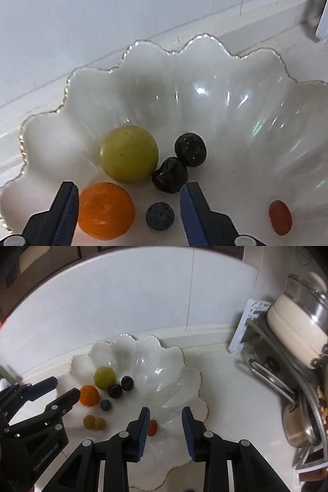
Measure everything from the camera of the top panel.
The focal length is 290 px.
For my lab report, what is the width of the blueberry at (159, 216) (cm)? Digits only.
2.3
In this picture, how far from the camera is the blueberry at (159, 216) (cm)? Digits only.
21.0
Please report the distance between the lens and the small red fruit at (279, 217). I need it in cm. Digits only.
19.6
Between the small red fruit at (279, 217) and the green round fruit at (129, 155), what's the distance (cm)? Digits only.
13.4
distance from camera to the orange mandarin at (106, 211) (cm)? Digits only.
19.8
